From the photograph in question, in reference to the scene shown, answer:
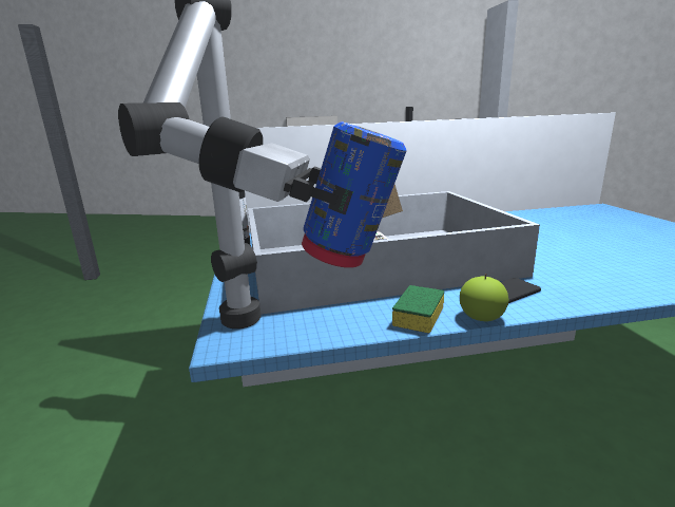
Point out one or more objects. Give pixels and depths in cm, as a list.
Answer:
- jar (359, 192): 41.7 cm
- sponge (418, 308): 70.6 cm

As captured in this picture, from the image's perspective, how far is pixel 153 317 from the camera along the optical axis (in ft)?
6.86

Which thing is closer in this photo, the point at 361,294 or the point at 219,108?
the point at 219,108

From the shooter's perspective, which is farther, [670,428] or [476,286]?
[670,428]

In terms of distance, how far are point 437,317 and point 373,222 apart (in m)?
0.36

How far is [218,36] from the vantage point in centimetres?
59.7

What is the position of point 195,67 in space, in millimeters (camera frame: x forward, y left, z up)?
(518, 180, 236)

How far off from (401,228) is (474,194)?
1.294 feet

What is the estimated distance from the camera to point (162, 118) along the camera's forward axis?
0.44m

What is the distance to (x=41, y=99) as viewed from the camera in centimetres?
224.0

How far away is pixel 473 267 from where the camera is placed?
865 mm

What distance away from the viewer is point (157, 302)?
225.3 centimetres

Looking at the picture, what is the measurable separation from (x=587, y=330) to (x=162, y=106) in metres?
1.97

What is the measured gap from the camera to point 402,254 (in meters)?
0.81

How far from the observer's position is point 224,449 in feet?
4.12

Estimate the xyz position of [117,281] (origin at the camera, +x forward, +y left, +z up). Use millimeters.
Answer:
(2562, 1381, -175)

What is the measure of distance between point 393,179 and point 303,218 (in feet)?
2.40

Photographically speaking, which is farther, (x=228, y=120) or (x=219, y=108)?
(x=219, y=108)
